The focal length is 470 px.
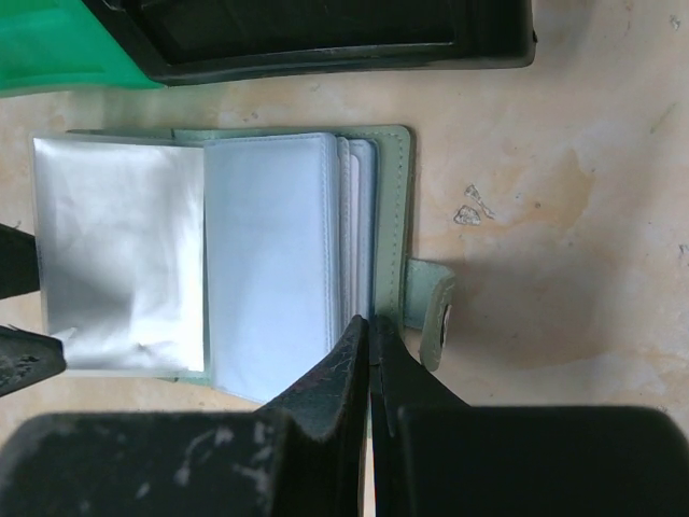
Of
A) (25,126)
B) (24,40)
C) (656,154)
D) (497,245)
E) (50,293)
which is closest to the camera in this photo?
(656,154)

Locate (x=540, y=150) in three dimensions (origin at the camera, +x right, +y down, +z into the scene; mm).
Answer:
(53, -29, 121)

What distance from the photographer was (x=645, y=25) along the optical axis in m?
0.105

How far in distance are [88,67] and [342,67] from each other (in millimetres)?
98

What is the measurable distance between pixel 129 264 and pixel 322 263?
8.7 centimetres

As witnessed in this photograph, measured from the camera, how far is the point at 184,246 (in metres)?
0.183

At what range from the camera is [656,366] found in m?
0.111

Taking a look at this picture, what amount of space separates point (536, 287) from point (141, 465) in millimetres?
115

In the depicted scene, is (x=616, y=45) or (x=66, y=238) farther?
(x=66, y=238)

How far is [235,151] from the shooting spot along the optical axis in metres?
0.164

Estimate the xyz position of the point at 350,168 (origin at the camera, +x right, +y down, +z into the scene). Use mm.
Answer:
(2, -28, 144)

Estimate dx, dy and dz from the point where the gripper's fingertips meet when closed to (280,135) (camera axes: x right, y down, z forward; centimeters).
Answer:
(-3.0, -6.1, 0.4)

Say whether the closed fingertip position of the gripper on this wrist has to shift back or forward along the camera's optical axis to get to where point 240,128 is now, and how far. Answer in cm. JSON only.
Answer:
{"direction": "forward", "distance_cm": 3.1}

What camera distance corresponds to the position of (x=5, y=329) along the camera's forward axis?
152 millimetres

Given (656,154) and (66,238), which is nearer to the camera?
(656,154)

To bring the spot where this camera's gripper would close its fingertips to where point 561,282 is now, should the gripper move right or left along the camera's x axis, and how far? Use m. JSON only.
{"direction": "right", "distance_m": 0.050}

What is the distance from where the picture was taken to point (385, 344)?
115mm

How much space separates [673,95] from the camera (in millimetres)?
103

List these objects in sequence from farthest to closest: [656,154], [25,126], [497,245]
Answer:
[25,126] → [497,245] → [656,154]

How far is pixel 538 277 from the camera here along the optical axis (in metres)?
0.125

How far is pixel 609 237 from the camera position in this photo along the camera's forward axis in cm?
11.4

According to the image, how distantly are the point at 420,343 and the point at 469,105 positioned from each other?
0.241 feet

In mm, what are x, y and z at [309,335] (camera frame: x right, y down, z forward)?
(-11, 26, 158)

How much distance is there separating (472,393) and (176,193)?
0.128 meters

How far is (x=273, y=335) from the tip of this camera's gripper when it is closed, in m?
0.038

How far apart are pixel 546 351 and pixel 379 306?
0.170 feet

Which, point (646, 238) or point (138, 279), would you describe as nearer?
point (646, 238)
